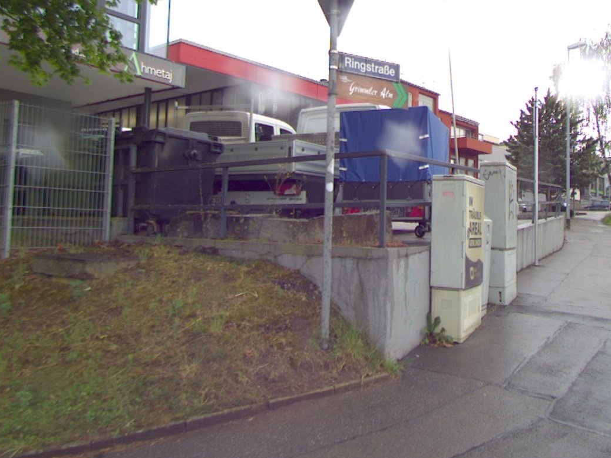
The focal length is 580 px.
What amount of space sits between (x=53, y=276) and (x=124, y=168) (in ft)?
6.01

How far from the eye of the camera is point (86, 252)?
19.6ft

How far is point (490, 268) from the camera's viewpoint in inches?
236

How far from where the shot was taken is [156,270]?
529 cm

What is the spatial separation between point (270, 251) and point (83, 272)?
161cm

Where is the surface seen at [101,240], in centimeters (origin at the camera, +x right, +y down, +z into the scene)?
(-226, 11, 672)

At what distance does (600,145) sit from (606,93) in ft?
11.8

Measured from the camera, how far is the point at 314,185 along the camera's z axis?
8859mm

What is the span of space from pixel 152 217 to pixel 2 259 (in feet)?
4.93

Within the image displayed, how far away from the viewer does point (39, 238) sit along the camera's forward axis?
23.7 ft

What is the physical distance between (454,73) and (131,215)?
15.3 m

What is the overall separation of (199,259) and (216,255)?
0.57 feet

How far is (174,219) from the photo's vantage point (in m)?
6.59

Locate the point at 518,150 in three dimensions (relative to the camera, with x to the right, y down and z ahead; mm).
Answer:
(14441, -5083, 38522)

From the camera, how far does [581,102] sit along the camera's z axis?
41.3 meters

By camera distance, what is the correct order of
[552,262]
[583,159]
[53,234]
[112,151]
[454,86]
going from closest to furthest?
[112,151] < [53,234] < [552,262] < [454,86] < [583,159]

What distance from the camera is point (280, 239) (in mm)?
5673

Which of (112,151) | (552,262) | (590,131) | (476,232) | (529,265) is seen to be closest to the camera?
(476,232)

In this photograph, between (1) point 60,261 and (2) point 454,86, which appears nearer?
(1) point 60,261

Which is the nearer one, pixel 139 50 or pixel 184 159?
pixel 184 159

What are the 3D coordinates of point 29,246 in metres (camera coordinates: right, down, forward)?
(-2.94, 0.16, 6.52)

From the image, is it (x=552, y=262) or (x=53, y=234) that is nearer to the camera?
(x=53, y=234)

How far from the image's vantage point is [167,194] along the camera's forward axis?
683cm
